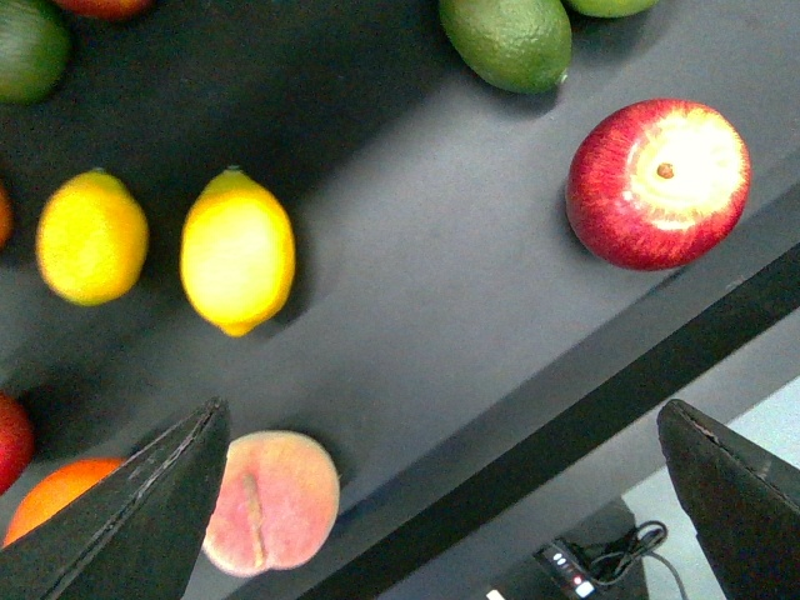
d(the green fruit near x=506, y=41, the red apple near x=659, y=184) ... 4.6 inches
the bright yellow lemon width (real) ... 2.9 inches
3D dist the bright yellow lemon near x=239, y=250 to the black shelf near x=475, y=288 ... 5.6 inches
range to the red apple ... 8.6 inches
